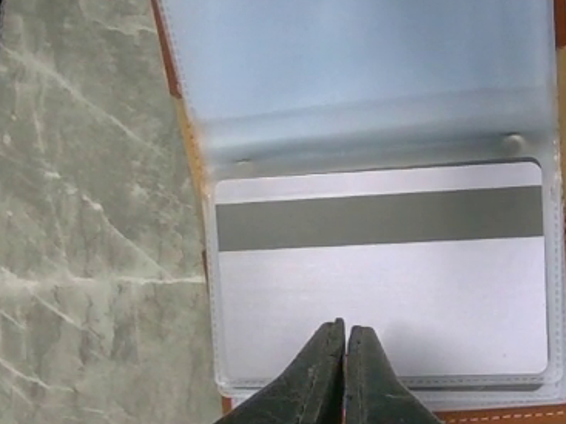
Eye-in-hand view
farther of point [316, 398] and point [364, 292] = Point [364, 292]
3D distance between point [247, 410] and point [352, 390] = 0.017 meters
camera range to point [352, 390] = 0.101 meters
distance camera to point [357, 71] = 0.168 meters
